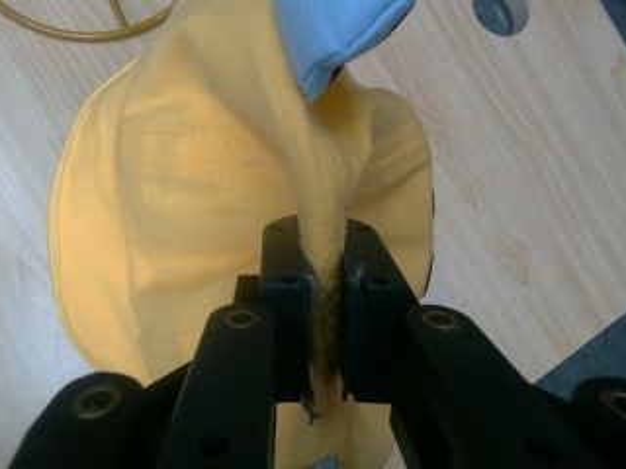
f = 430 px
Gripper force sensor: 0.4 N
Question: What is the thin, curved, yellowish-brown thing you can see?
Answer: It looks like a cable or a thin tube, though I can't tell which.

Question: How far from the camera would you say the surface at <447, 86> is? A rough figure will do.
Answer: 32 cm

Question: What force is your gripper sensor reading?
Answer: My gripper force sensor is reading 0.4 N.

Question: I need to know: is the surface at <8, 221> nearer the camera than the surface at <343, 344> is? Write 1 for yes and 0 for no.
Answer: 0

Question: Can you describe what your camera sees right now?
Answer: A black two-fingered gripper is pinching a piece of yellow cloth that looks like a hat, with a light blue part at the top. It is over a pale wood-grain surface with a round hole near the upper right. A yellowish-brown cable or tube curves in at the top left, and a dark bluish-grey area shows past the surface's edge on the right.

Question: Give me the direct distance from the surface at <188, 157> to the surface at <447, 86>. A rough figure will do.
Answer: 25 cm

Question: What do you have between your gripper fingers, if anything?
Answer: A fold of yellow fabric

